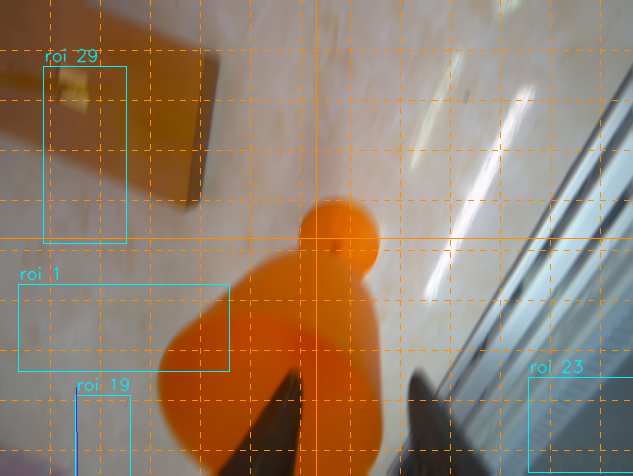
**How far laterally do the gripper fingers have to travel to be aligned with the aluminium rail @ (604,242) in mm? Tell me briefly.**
Estimate: 209 millimeters to the right.

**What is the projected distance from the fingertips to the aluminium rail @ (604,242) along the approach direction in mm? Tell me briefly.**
Estimated 131 millimeters.

